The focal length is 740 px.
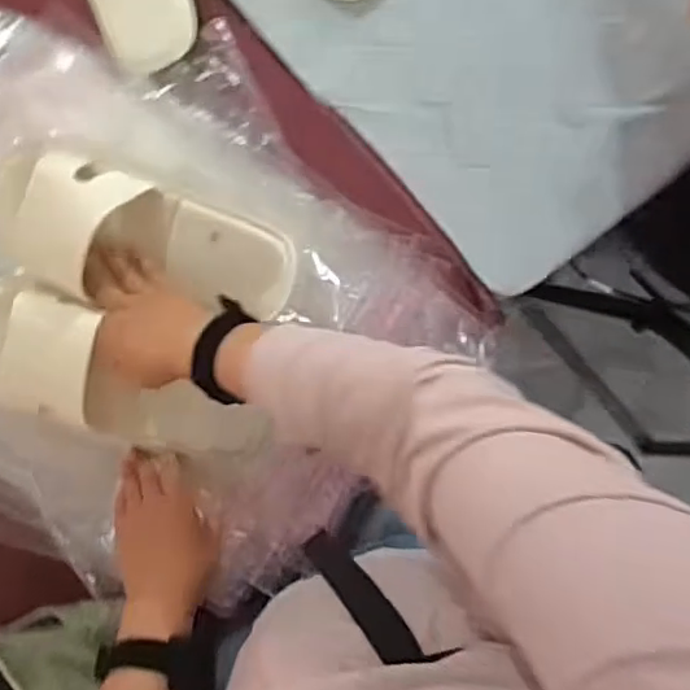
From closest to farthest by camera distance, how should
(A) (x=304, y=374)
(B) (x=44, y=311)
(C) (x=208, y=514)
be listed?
(A) (x=304, y=374), (B) (x=44, y=311), (C) (x=208, y=514)

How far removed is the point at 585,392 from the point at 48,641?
931mm

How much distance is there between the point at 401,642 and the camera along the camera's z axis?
404 millimetres

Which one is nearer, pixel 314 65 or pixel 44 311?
pixel 44 311

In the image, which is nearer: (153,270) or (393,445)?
(393,445)

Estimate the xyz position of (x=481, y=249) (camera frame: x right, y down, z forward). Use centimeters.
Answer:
(12.2, -9.0, 70.0)

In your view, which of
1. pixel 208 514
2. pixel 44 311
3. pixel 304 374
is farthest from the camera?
pixel 208 514

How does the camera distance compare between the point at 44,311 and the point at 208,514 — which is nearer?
the point at 44,311

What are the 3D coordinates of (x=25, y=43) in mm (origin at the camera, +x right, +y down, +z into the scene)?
(-280, -265, 603)

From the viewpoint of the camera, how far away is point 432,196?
27.33 inches

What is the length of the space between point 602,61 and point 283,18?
282mm

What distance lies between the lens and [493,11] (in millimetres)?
657

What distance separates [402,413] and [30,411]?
38.5 centimetres

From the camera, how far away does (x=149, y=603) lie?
528 mm

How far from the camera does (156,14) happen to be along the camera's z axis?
61.6 cm

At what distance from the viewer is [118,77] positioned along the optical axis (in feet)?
2.014

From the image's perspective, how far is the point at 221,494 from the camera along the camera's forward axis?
65.0cm

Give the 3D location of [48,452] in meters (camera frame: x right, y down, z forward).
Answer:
(-0.271, 0.097, 0.651)

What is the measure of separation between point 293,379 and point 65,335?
265 millimetres

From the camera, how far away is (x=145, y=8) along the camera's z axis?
0.613 meters

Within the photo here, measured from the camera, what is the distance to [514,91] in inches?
26.42

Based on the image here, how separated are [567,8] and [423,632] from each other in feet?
1.744

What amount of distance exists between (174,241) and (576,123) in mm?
369
